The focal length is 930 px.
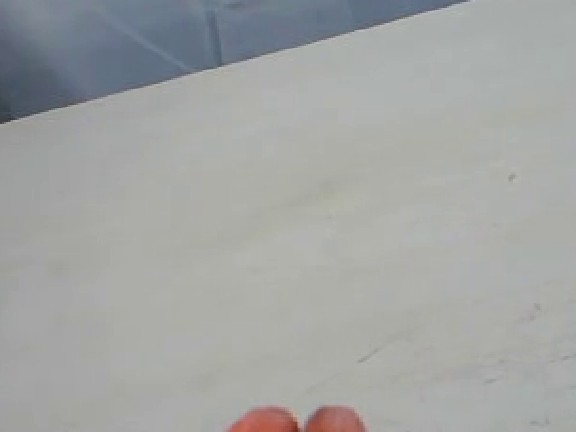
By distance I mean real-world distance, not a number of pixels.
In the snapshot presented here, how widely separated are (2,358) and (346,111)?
0.25 metres

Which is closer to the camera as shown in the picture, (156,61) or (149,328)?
(149,328)

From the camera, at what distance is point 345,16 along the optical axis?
72.8cm

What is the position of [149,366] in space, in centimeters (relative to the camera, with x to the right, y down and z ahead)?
(-6.3, 6.8, 42.0)

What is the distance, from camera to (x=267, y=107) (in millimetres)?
608

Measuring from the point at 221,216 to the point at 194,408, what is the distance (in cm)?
14.6

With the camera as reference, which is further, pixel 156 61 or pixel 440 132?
pixel 156 61

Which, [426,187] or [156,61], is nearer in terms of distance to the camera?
[426,187]

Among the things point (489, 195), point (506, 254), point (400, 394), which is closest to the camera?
point (400, 394)

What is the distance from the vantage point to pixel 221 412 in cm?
38.3

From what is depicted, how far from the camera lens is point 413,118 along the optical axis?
540mm

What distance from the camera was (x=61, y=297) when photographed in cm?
48.8

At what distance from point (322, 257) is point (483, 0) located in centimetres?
28.6

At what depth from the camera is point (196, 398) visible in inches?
15.50

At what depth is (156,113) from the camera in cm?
64.9

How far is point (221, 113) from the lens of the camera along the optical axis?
0.62 m

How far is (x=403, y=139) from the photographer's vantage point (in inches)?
20.58

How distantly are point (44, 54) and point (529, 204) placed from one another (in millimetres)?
455

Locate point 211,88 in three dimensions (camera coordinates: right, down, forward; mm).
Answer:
(-54, -90, 660)

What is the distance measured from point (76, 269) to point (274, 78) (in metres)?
0.21

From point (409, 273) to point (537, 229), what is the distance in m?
0.06

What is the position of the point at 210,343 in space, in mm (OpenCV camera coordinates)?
(-35, 58, 422)

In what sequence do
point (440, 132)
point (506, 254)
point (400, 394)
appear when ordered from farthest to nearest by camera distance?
1. point (440, 132)
2. point (506, 254)
3. point (400, 394)
